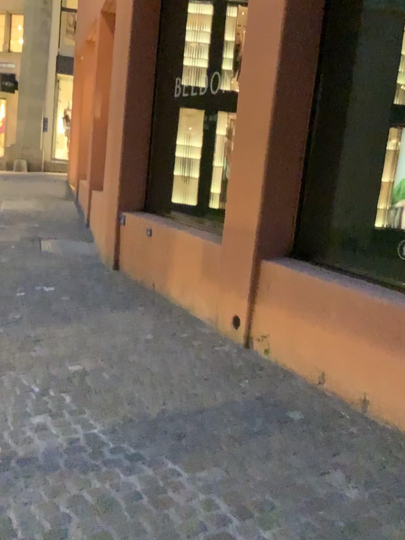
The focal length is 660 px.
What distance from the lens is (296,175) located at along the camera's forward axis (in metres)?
4.59

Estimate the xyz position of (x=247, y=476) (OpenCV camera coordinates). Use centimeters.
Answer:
(19, 87, 277)

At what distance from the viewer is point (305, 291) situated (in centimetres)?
409

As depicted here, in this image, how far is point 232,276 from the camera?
15.8ft

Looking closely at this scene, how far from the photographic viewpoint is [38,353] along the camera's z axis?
4.26 m

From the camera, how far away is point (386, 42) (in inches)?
153

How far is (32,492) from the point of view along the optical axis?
256 cm

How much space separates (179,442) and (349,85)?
2.51 meters

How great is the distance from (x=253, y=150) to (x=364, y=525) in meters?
2.74

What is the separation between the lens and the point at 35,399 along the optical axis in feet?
11.5

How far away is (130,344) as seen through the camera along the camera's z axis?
4553 mm

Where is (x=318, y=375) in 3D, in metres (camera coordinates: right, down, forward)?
(0.70, 0.64, 3.95)

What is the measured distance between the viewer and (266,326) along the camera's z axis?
449 centimetres

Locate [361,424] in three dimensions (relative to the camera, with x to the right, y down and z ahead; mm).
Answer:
(813, 790, 3341)

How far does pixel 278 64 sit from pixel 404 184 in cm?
129

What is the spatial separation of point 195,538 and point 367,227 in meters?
2.34
